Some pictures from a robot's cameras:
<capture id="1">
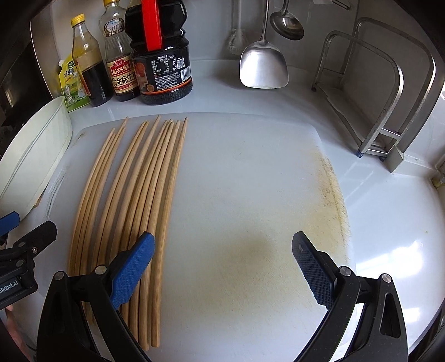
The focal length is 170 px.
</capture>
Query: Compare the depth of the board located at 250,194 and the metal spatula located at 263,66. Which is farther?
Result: the metal spatula
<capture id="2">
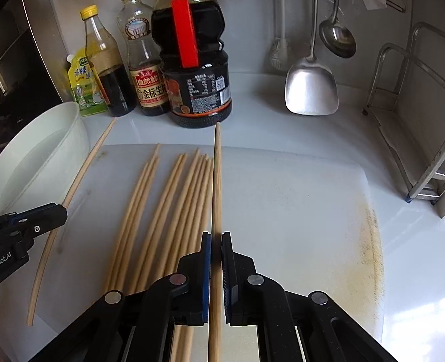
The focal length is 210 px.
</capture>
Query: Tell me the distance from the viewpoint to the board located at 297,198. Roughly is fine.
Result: 8 inches
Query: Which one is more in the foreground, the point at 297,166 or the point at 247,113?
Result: the point at 297,166
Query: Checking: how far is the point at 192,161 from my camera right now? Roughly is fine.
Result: 9 inches
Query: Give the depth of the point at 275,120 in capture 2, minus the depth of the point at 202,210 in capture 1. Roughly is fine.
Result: 7 inches
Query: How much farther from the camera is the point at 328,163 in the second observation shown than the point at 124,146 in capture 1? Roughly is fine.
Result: 2 inches
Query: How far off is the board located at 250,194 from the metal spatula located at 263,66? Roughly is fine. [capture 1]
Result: 10 inches
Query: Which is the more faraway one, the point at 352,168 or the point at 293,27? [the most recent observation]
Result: the point at 293,27
